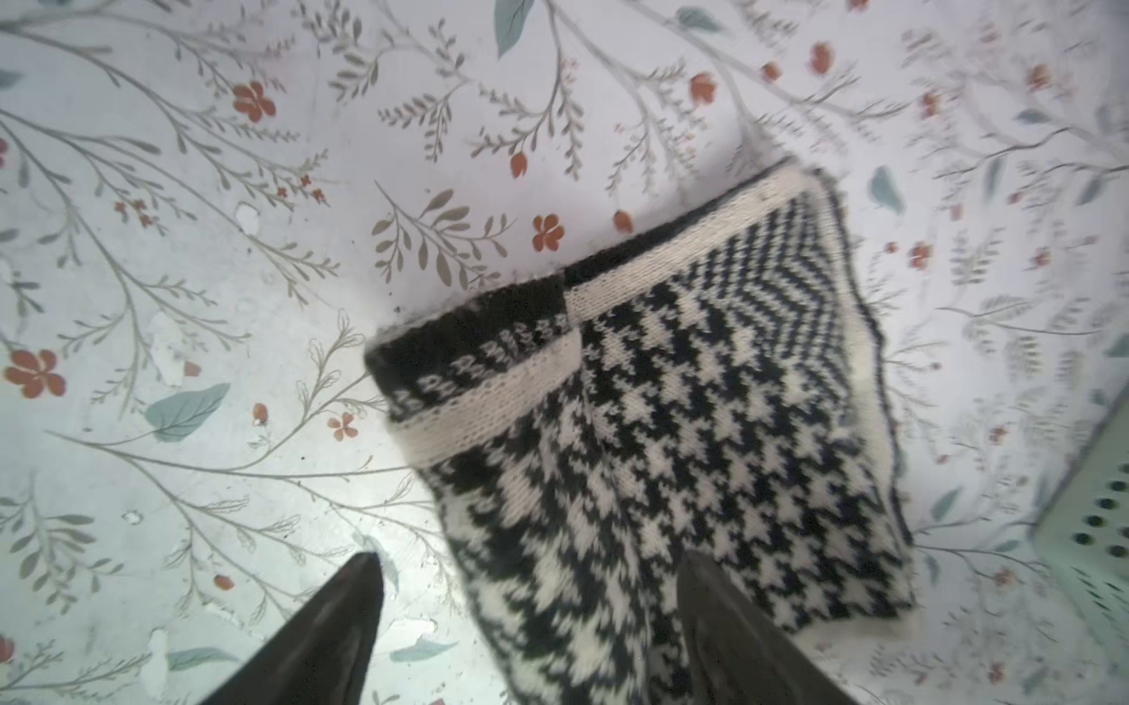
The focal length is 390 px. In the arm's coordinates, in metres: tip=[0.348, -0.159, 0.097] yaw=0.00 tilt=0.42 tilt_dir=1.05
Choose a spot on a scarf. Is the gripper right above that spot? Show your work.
Scarf: at (703, 427)
Spot straight below the gripper: (519, 516)
Offset right in the image ≈ 0.107 m
Offset up in the image ≈ 0.000 m
Image right, in the arm's axes = (cos(yaw), sin(yaw)) = (cos(0.00), sin(0.00)) = (1.000, 0.000)
Image up, in the arm's axes = (-sin(yaw), cos(yaw)) = (0.000, 1.000)
Move = offset right × image right + offset up × image up = 0.107 × (1.000, 0.000) + 0.000 × (0.000, 1.000) = (0.107, 0.000) m
Goal = tip + move = (0.348, -0.159) + (0.107, 0.000) = (0.455, -0.159) m
Length of the move = √(0.107² + 0.000²) = 0.107 m
Lined up (within 0.02 m)? 0.107 ≥ 0.02, so no
